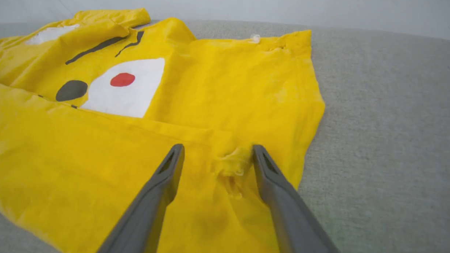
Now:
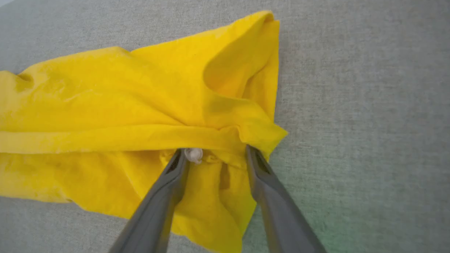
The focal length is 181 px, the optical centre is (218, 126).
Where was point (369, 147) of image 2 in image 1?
out of view
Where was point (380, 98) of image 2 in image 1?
[350, 238]
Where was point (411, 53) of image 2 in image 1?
[377, 192]
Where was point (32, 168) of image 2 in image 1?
out of view
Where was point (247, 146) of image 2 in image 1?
moved
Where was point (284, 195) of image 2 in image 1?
on the gripper
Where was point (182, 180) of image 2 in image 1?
on the gripper
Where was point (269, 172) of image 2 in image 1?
on the gripper
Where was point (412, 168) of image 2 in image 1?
out of view
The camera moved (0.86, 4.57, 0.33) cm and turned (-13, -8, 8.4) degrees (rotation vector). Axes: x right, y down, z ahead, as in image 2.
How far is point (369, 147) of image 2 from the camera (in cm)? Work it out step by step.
Same point in image 1: out of view, so can't triangulate
Depth: about 9.4 cm
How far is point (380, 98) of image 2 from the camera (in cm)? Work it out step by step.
Same point in image 1: (350, 238)
Lens distortion: small
Corrected for the turn = (350, 238) rotated by (13, 8, -8.4) degrees = (390, 175)
Shift in y = 175 - 98 = 77 px
Pixels from centre = 175 - 126 = 49 px
Depth = (focal length * move down - pixels from centre * move ahead) / shift = (181 * 4.57 - 49 * 0.33) / 77 = (827.17 - 16.17) / 77 = 811 / 77 = 10.5 cm
